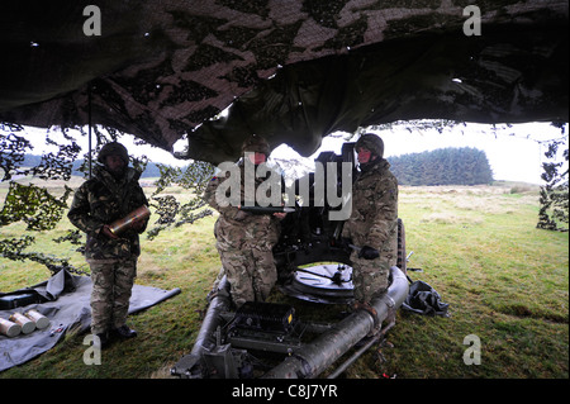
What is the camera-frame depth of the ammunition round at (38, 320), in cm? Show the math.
Edges: (29, 309), (46, 328)
Real size across the line of sight ≈ 35.4 cm
Apparent size = √((46 - 29)² + (328 - 309)²) = 25 px
Focal length ≈ 270 px
Distance = focal length · real size / apparent size = 270 · 35.4 / 25 = 382.3 cm
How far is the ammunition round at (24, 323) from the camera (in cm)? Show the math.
Edges: (15, 312), (32, 332)
Real size across the line of sight ≈ 35.9 cm
Apparent size = √((32 - 15)² + (332 - 312)²) = 26 px
Distance = focal length · real size / apparent size = 270 · 35.9 / 26 = 372.8 cm
